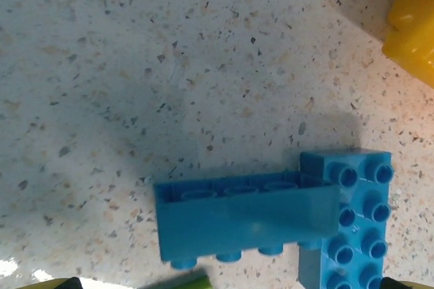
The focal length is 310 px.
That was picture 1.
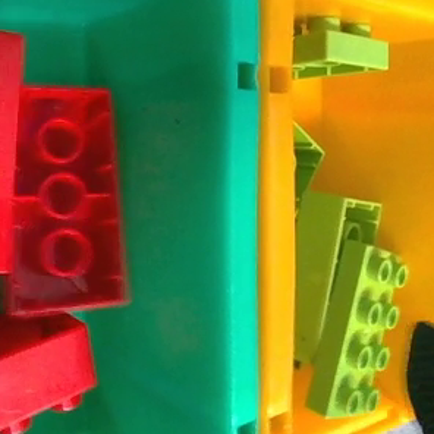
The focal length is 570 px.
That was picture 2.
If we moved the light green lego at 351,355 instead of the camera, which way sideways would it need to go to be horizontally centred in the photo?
left
